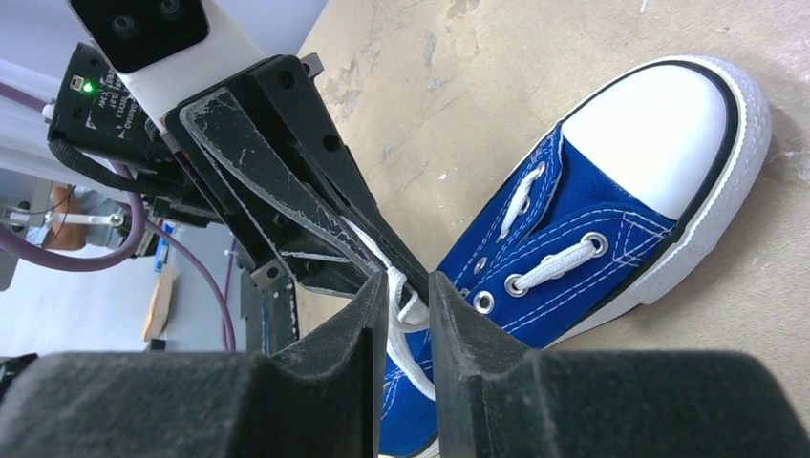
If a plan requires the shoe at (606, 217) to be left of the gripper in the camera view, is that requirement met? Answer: No.
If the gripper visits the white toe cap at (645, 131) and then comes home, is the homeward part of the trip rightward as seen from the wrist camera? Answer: No.
